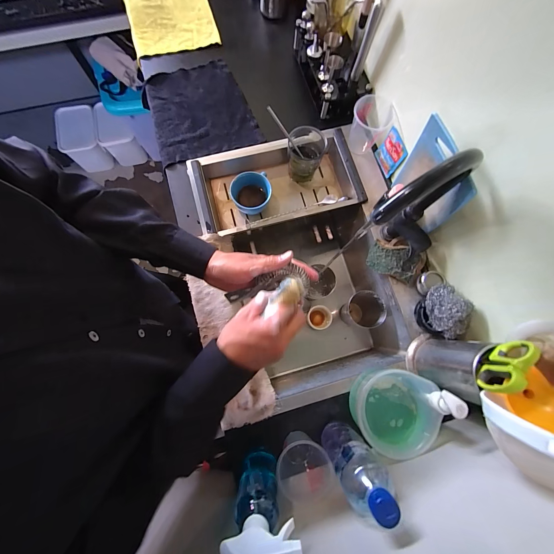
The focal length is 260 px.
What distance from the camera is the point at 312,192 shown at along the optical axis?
0.68m

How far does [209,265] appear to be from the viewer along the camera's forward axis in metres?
0.38

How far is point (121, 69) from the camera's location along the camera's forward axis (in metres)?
1.12

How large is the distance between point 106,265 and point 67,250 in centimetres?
6.9

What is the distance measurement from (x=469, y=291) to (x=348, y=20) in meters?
0.68

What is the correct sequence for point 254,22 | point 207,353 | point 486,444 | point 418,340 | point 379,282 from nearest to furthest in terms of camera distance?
point 207,353, point 486,444, point 418,340, point 379,282, point 254,22

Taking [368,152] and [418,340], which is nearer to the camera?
[418,340]

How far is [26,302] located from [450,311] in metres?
0.57

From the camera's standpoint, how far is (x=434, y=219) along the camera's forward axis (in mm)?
499

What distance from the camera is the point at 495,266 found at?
16.61 inches

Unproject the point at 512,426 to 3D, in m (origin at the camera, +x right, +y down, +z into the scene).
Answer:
(0.264, 0.167, 0.293)

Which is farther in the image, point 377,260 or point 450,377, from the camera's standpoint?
point 377,260

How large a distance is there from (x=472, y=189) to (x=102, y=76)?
1.55 meters

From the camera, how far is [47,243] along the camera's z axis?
0.819 feet

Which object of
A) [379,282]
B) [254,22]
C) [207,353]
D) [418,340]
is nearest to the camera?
[207,353]

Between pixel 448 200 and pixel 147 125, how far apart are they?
1.63 metres

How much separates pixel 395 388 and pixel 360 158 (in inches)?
20.93

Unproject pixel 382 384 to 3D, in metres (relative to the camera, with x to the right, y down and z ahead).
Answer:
(0.197, 0.201, 0.489)

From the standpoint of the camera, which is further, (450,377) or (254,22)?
(254,22)

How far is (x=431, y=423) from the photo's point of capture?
460 mm

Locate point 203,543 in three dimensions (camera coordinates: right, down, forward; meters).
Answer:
(-0.111, 0.404, 0.397)

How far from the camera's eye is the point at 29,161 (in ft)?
0.97

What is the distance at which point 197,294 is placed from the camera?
0.57 m
